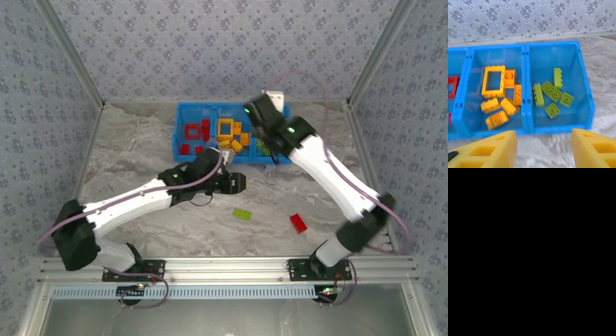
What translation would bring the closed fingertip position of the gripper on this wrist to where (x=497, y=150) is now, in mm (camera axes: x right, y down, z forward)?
(-24, -4, -27)

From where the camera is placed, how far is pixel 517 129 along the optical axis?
0.337 metres

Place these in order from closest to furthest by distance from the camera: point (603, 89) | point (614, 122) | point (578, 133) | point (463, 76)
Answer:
point (578, 133), point (463, 76), point (614, 122), point (603, 89)

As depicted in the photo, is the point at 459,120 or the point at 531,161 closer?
the point at 459,120

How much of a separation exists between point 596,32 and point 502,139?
607mm

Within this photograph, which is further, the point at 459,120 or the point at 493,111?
the point at 493,111

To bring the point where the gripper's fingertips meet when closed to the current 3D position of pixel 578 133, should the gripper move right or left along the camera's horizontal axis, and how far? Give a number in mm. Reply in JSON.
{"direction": "right", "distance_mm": 20}

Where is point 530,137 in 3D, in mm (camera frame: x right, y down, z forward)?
(-5, 150, 379)

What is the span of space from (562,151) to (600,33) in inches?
18.90

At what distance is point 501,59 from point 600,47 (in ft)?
1.201

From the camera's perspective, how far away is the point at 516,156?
36.2 centimetres

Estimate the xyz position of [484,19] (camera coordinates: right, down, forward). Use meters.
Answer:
(-0.165, -0.225, 0.489)

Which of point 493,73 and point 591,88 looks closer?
point 591,88

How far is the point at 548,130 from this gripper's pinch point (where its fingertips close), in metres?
0.253

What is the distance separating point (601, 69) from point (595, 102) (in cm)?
12.9

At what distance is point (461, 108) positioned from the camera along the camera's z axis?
313 millimetres

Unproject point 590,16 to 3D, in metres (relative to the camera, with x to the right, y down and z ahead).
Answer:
(0.217, -0.252, 0.491)

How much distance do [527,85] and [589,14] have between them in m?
0.374

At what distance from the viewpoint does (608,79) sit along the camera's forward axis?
0.440m

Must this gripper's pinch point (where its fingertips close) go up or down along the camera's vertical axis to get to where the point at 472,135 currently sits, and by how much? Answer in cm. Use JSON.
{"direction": "down", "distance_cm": 8.9}

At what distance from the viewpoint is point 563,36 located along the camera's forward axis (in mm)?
557

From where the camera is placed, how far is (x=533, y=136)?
1.248 feet

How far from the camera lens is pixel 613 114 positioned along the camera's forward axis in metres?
0.389

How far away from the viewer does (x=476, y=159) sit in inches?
2.37

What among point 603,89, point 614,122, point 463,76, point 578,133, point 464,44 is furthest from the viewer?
point 464,44

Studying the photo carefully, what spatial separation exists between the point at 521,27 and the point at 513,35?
5.2 centimetres

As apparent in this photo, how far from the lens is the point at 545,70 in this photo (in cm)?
46.7
